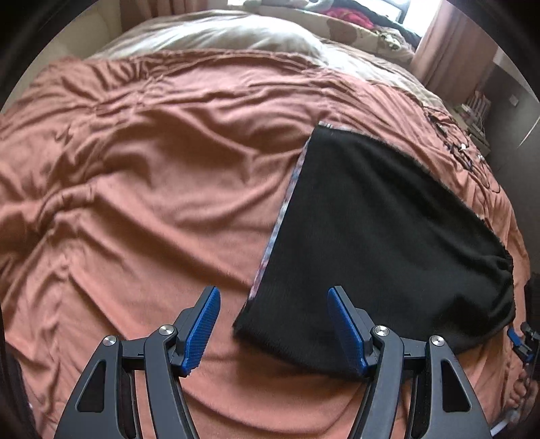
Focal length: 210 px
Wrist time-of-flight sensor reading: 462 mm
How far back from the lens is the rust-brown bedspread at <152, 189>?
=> about 21.6 centimeters
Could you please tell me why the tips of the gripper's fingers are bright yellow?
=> They're actually blue, not yellow.
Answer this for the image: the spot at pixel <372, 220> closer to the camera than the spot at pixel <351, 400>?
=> no
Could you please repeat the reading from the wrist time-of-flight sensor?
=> 462 mm
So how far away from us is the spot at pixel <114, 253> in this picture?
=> about 17.8 centimeters
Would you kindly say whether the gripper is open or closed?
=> It is open.
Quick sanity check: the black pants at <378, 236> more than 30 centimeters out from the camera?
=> no
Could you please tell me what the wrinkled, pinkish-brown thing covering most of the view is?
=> It is a bedspread or similar fabric cover.
